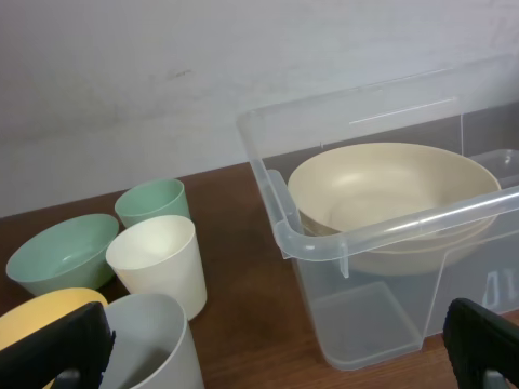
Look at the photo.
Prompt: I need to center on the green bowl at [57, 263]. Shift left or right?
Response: Left

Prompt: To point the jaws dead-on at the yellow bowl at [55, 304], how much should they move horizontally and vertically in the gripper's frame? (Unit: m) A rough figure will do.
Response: 0.20 metres left, 0.16 metres down

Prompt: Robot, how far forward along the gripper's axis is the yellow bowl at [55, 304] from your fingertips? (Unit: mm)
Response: About 168 millimetres

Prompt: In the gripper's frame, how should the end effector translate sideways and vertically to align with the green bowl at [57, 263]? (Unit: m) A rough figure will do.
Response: 0.28 metres left, 0.19 metres down

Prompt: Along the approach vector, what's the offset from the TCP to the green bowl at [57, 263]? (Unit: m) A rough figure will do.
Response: About 0.28 metres

